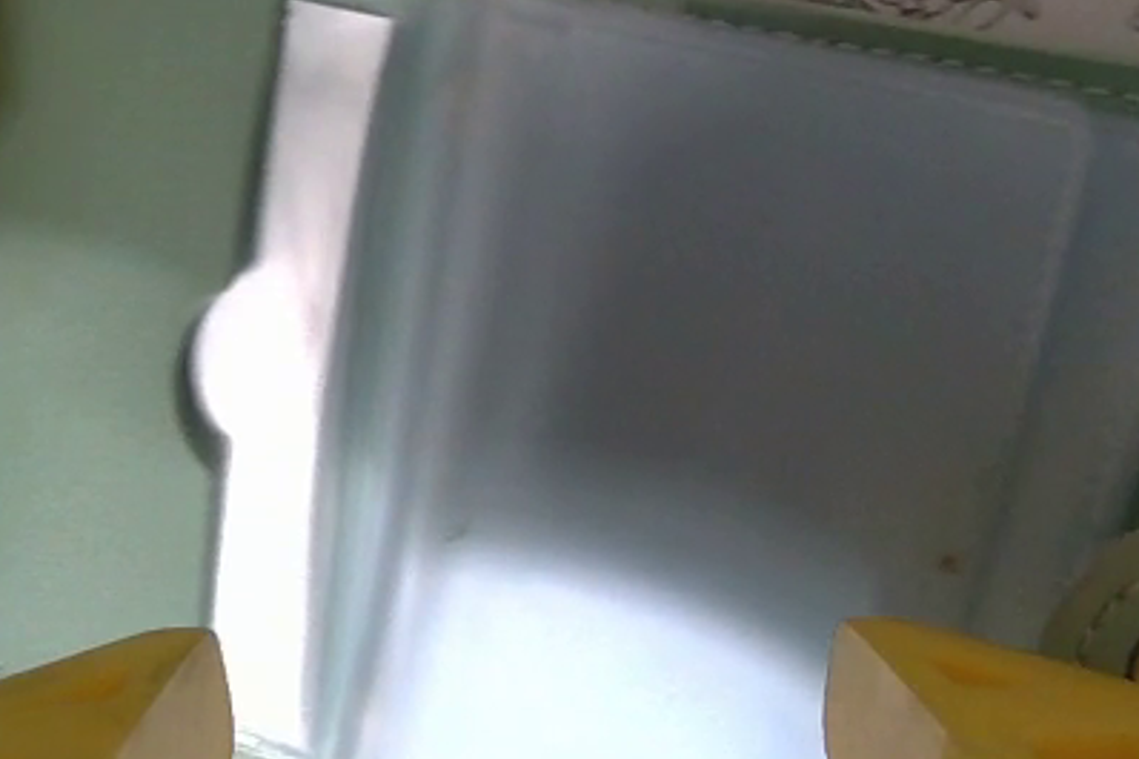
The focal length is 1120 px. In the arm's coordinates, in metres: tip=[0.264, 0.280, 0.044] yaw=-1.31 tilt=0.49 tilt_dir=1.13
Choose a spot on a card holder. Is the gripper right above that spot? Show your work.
Card holder: pixel (50, 422)
Spot straight below the gripper: (629, 542)
Gap right in the picture ≈ -0.079 m
Gap up in the picture ≈ 0.007 m
Picture right, in the arm's axes = (cos(yaw), sin(yaw)) = (cos(-1.31), sin(-1.31)) = (0.258, -0.966)
Picture up, in the arm's axes = (-sin(yaw), cos(yaw)) = (0.966, 0.258)
Move = gap right · picture right + gap up · picture up = -0.079 · (0.258, -0.966) + 0.007 · (0.966, 0.258) = (-0.014, 0.078) m
New position = tip + move = (0.264, 0.280) + (-0.014, 0.078) = (0.250, 0.358) m
Length of the move = √((-0.014)² + 0.078²) = 0.079 m
Lined up (within 0.02 m)? 0.079 ≥ 0.02, so no
